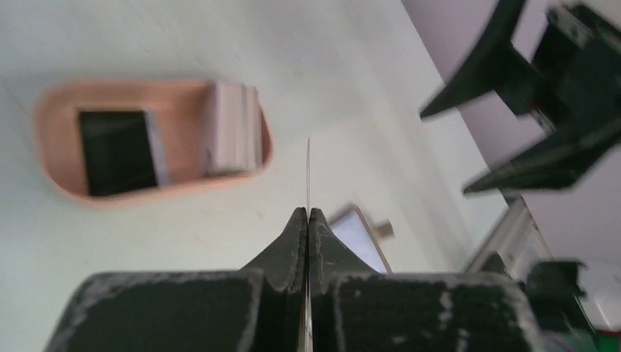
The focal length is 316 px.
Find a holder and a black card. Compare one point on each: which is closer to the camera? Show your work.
Holder: pixel (51, 139), depth ≈ 25.4 cm
Black card: pixel (117, 150), depth ≈ 28.1 cm
Depths: 25.4 < 28.1
Closer: holder
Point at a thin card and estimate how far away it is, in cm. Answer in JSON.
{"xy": [307, 170], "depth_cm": 39.8}
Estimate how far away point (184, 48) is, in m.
0.351
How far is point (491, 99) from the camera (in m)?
0.675
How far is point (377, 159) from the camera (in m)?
0.477
